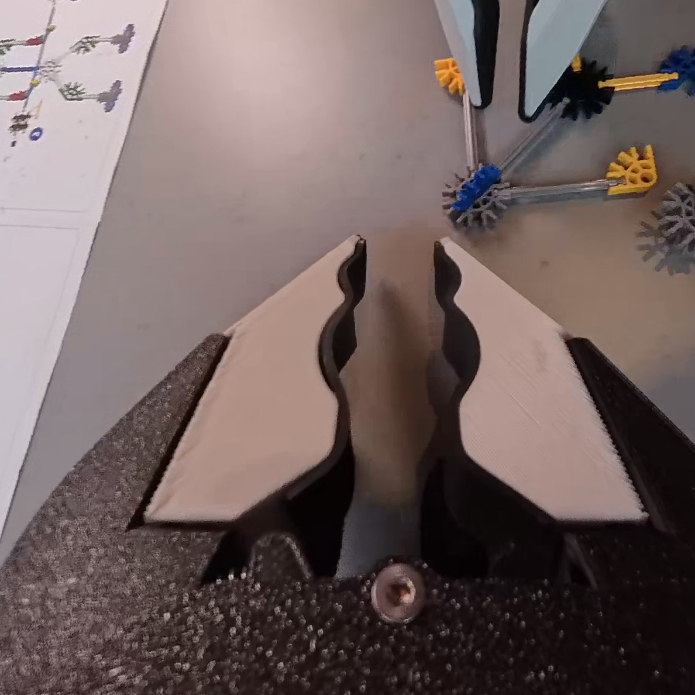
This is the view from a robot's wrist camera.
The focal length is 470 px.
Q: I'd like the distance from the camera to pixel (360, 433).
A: 15 cm.
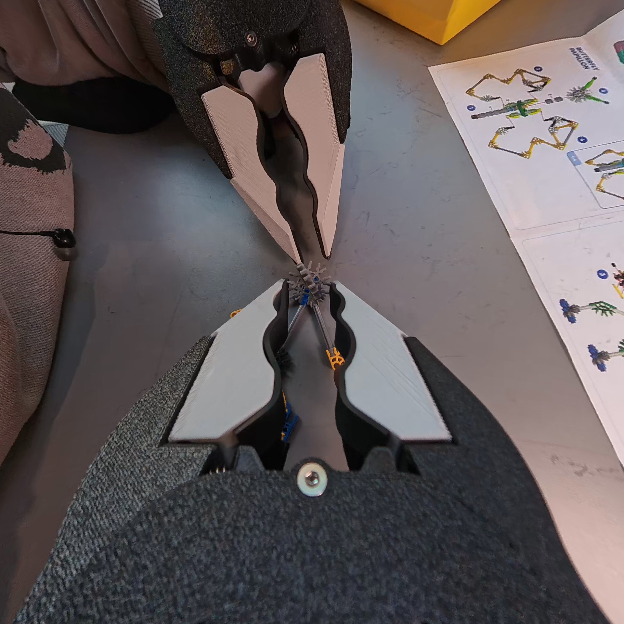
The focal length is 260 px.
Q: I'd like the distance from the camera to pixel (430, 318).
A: 17 cm.
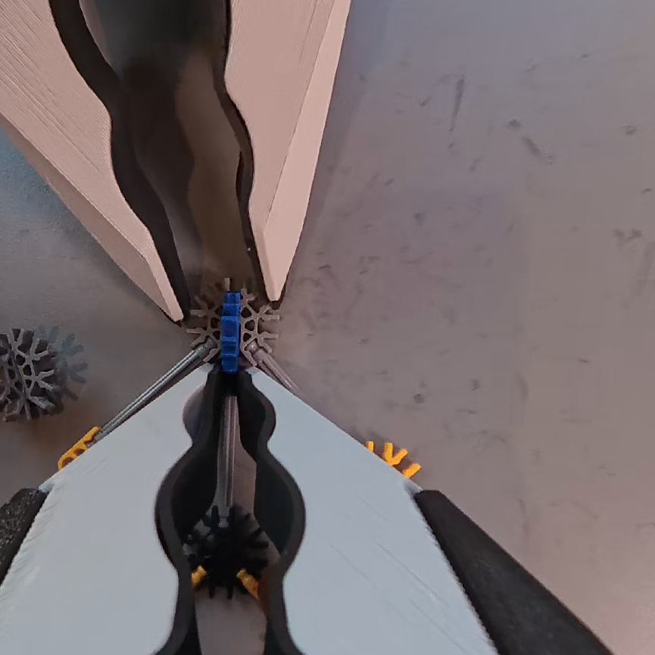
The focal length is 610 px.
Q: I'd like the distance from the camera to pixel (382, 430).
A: 15 cm.
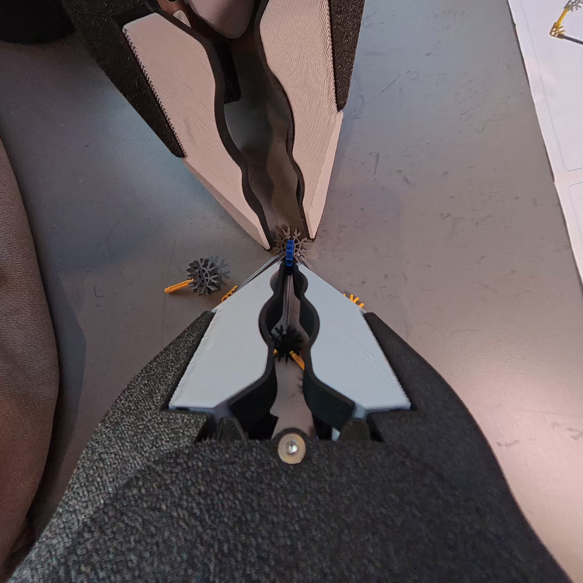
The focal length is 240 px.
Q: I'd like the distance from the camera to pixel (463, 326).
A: 15 cm.
